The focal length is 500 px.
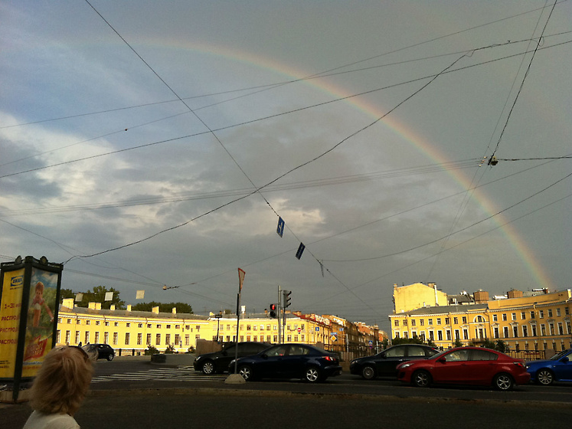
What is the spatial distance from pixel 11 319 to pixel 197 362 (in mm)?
11695

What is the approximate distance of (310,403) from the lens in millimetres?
12225

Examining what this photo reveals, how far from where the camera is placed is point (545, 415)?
33.9 feet

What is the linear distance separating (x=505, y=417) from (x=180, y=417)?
6.56 m

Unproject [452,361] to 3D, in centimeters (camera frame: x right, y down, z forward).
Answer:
(561, 498, 1681)

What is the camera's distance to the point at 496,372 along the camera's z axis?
52.9 ft

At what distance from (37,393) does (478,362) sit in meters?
16.3

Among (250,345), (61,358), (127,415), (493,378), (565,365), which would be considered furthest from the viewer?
(250,345)

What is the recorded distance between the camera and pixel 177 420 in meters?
9.64

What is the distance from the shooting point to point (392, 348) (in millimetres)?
20621

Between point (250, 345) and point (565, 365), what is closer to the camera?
point (565, 365)

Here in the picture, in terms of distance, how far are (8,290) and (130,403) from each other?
4413mm

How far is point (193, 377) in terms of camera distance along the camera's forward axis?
21346 mm

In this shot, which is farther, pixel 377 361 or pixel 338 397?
pixel 377 361

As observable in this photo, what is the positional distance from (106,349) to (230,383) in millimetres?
31854

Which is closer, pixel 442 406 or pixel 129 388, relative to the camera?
pixel 442 406

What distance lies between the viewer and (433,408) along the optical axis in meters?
11.3

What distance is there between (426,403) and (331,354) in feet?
22.2

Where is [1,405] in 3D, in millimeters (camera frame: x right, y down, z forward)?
(-6949, 4675, 12177)

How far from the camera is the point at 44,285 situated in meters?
13.4

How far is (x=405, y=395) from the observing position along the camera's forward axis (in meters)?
13.3

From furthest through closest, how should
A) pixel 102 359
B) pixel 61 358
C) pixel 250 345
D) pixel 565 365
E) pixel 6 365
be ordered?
1. pixel 102 359
2. pixel 250 345
3. pixel 565 365
4. pixel 6 365
5. pixel 61 358

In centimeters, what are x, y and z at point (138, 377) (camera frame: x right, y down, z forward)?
(-636, 704, 2152)
